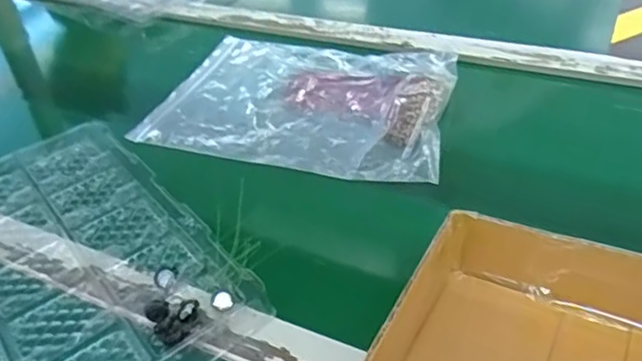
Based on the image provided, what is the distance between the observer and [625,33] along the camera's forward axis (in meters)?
0.702

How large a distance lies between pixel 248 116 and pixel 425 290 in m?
0.313

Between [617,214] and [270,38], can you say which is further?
[270,38]

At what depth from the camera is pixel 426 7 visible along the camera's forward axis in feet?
5.574

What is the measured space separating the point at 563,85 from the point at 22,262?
52.6 cm

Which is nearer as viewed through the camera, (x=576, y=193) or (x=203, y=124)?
(x=576, y=193)

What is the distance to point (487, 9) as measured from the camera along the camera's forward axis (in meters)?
1.625

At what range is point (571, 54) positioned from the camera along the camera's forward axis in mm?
672

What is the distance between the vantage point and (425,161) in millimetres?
521

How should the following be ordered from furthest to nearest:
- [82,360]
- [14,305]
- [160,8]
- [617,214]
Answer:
[160,8] > [617,214] > [14,305] > [82,360]

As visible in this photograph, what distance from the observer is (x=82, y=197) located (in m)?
0.536

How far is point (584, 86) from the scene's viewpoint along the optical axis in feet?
1.990

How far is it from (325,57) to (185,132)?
0.629ft

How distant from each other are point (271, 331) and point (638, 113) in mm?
418

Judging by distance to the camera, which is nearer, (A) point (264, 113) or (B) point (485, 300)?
(B) point (485, 300)

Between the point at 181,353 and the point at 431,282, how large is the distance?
0.172 metres

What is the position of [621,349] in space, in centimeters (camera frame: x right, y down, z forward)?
(18.4, 10.3, 36.5)

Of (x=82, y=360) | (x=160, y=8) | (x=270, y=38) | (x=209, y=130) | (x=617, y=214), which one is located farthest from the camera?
(x=160, y=8)

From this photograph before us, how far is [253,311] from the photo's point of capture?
40.6 cm

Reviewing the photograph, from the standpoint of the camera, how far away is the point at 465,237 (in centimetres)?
41.4

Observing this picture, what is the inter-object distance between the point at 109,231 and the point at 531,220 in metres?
0.357

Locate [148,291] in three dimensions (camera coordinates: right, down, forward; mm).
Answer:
(-124, 80, 431)

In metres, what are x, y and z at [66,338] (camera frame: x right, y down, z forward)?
(-0.173, 0.108, 0.406)
